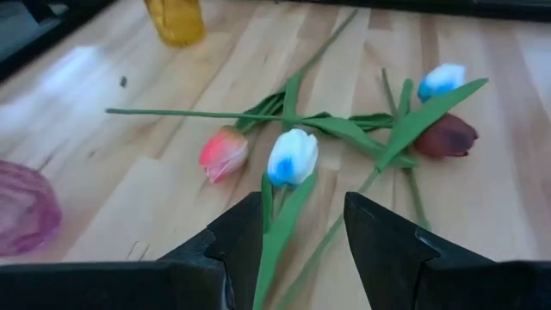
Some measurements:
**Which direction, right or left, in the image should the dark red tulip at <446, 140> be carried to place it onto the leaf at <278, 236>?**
left

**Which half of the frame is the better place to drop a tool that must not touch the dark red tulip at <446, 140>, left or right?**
left

